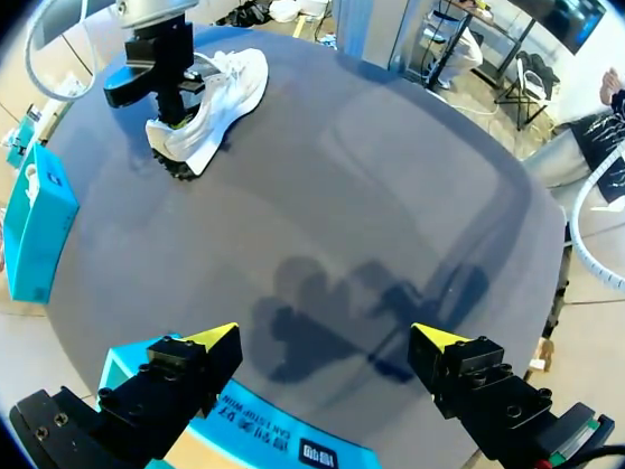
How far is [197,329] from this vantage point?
0.977ft

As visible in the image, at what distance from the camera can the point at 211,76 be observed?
0.27 meters

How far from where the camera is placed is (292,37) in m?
0.44

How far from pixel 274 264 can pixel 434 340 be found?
0.26m

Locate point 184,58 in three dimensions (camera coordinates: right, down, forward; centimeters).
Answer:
(-15.4, -20.5, 19.0)

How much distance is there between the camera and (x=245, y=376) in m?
0.28

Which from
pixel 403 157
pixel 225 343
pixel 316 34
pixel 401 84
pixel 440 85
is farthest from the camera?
pixel 316 34

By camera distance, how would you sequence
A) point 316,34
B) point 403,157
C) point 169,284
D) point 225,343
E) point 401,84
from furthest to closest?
point 316,34 > point 401,84 > point 403,157 > point 169,284 > point 225,343

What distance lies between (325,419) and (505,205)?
0.48 meters

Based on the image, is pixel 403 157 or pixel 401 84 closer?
pixel 403 157

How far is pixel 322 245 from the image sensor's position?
0.33m

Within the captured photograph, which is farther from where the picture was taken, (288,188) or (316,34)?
(316,34)

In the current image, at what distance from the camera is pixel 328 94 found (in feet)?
1.28

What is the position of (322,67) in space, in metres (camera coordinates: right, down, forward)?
(0.015, -0.351, 0.409)

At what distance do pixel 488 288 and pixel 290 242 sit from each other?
0.33m

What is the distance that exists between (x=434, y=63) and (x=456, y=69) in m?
0.39

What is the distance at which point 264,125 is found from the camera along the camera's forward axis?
0.37 metres

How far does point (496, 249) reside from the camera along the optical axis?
0.32 m

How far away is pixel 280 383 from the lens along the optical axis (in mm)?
281

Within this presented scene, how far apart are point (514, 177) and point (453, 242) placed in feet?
0.80

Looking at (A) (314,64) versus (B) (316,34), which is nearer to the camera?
(A) (314,64)

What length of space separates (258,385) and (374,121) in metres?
0.46

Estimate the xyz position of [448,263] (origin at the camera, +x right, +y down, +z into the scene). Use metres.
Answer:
(0.206, 0.044, 0.316)
